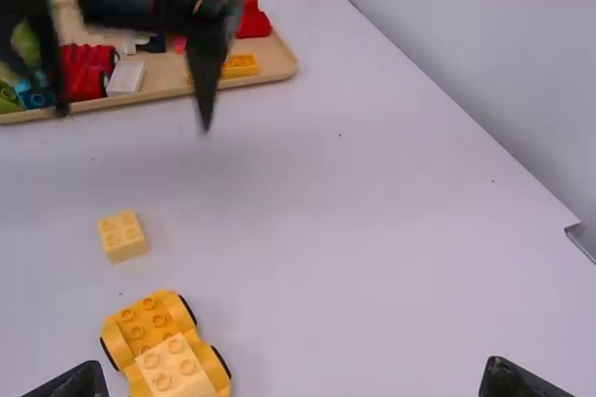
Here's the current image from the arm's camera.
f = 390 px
### Suppose the image were accidentally flipped top-to-bottom. On which side of centre would the loose block at (124, 236) then be, left or right?
(a) left
(b) right
a

### Compared with the loose block at (124, 236), does the car have more room between it and the photo's bottom edge?
(a) yes
(b) no
b

### Going by the picture, should the loose block at (124, 236) be shifted right or left to make it more off-centre?
(a) left
(b) right
a

